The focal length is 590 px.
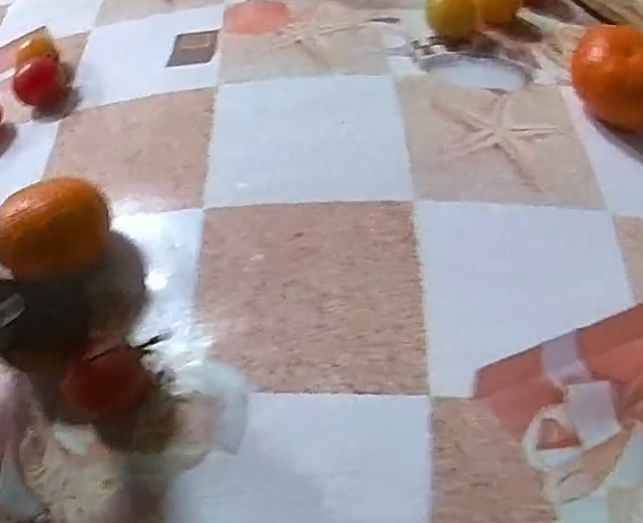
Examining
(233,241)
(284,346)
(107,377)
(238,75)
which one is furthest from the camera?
(238,75)

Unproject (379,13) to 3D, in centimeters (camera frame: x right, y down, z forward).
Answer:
(3.1, -10.9, 24.5)

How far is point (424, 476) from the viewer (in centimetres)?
13.6

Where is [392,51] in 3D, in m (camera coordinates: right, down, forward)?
(0.032, -0.085, 0.229)

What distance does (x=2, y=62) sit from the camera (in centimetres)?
26.3

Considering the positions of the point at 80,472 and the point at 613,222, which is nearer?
the point at 80,472

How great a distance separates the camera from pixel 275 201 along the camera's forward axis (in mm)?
187

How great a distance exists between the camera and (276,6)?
0.835ft

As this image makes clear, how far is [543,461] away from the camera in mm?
137

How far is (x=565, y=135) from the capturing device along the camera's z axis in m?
0.199

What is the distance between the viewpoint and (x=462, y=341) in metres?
0.156

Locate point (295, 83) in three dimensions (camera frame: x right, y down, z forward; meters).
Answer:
(-0.007, -0.068, 0.220)

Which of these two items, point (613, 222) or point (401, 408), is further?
point (613, 222)

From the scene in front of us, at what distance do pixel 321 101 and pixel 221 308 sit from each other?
0.299 ft

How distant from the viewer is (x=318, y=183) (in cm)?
19.0

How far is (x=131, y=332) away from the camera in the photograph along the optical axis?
16.4 centimetres

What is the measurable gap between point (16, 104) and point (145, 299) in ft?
0.446

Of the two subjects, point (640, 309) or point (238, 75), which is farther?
point (238, 75)

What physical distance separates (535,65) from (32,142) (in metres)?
0.203

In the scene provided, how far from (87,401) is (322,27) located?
18.2 cm

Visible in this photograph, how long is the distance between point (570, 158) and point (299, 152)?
9.3 cm

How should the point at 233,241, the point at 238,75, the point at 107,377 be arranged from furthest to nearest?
1. the point at 238,75
2. the point at 233,241
3. the point at 107,377

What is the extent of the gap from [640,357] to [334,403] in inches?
3.55
